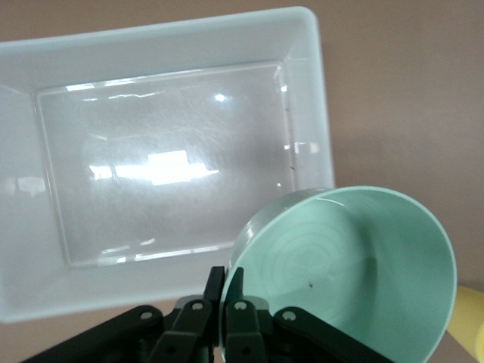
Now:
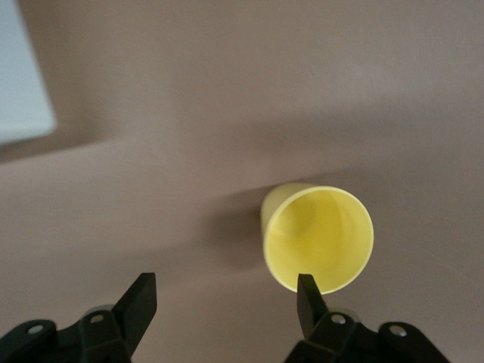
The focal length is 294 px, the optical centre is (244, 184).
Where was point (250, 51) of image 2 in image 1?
[439, 197]
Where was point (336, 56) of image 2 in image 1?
out of view
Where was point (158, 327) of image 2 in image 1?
out of view
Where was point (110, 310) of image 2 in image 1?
on the gripper
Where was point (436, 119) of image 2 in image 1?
out of view
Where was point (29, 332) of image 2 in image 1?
on the gripper
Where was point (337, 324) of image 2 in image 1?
on the gripper
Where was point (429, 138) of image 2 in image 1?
out of view
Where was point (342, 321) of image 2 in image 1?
on the gripper
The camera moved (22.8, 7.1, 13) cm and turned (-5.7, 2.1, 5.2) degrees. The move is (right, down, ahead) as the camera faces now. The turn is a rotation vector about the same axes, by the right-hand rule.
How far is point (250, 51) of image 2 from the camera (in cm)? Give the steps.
Same point in image 1: (439, 197)
Lens distortion: small
Corrected for the turn = (439, 197) rotated by (5.7, -2.1, -5.2) degrees = (424, 151)
Parallax in x = 424 - 250 = 174 px
Pixels from centre = 424 - 244 = 180 px
Depth = (focal length * move right - pixels from centre * move ahead) / parallax = (294 * 22.8 - 180 * 13) / 174 = (6703.2 - 2340) / 174 = 4363.2 / 174 = 25.1 cm
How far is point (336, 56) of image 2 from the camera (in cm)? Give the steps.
Same point in image 1: out of view, so can't triangulate
Depth by eye ~ 25.4 cm
